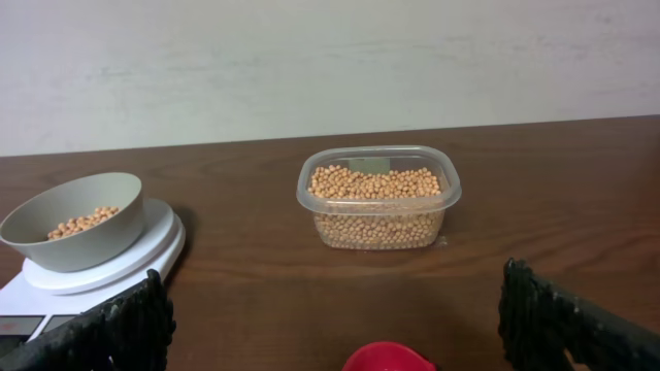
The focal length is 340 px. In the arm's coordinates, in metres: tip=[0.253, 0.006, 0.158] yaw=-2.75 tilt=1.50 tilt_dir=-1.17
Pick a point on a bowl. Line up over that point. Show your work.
Bowl: at (74, 253)
Where the gripper would land: below the picture
Error right in the picture ≈ -0.228 m
Error up in the picture ≈ 0.153 m
Picture right, in the arm's axes = (cos(yaw), sin(yaw)) = (cos(-2.75), sin(-2.75)) = (-0.924, -0.382)
Picture up, in the arm's axes = (-sin(yaw), cos(yaw)) = (0.382, -0.924)
Move = error right * picture right + error up * picture up = -0.228 * (-0.924, -0.382) + 0.153 * (0.382, -0.924) = (0.269, -0.054) m
New position = tip + move = (0.253, 0.006) + (0.269, -0.054) = (0.522, -0.048) m
Length of the move = sqrt(0.269^2 + (-0.054)^2) = 0.274 m
Lined up before the move (within 0.02 m)? 0.274 >= 0.02, so no
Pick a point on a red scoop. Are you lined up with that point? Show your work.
Red scoop: at (384, 356)
Where the gripper would land: below the picture
Error right in the picture ≈ 0.025 m
Error up in the picture ≈ 0.070 m
Picture right, in the arm's axes = (cos(yaw), sin(yaw)) = (cos(-2.75), sin(-2.75)) = (-0.924, -0.382)
Picture up, in the arm's axes = (-sin(yaw), cos(yaw)) = (0.382, -0.924)
Move = error right * picture right + error up * picture up = 0.025 * (-0.924, -0.382) + 0.070 * (0.382, -0.924) = (0.004, -0.074) m
New position = tip + move = (0.253, 0.006) + (0.004, -0.074) = (0.257, -0.068) m
Length of the move = sqrt(0.004^2 + (-0.074)^2) = 0.074 m
Lined up (within 0.02 m)? 0.074 >= 0.02, so no
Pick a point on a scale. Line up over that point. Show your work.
Scale: at (46, 295)
Where the gripper would land: below the picture
Error right in the picture ≈ -0.274 m
Error up in the picture ≈ 0.150 m
Picture right, in the arm's axes = (cos(yaw), sin(yaw)) = (cos(-2.75), sin(-2.75)) = (-0.924, -0.382)
Picture up, in the arm's axes = (-sin(yaw), cos(yaw)) = (0.382, -0.924)
Move = error right * picture right + error up * picture up = -0.274 * (-0.924, -0.382) + 0.150 * (0.382, -0.924) = (0.310, -0.034) m
New position = tip + move = (0.253, 0.006) + (0.310, -0.034) = (0.563, -0.028) m
Length of the move = sqrt(0.310^2 + (-0.034)^2) = 0.312 m
Lined up before the move (within 0.02 m)? 0.312 >= 0.02, so no
